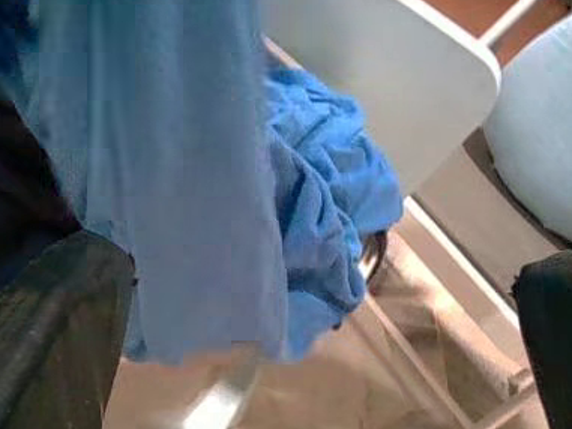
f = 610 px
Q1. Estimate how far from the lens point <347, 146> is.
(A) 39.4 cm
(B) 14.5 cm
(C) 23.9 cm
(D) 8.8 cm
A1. A

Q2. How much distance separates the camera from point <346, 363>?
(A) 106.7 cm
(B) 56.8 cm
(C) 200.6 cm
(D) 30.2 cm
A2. A

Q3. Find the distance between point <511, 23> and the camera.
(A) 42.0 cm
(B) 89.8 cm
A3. B

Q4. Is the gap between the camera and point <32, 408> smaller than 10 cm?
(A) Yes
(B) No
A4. A

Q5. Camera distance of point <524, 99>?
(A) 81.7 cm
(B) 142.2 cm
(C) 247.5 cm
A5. A

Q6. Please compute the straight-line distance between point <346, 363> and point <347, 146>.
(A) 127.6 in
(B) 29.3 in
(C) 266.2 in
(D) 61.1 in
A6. B

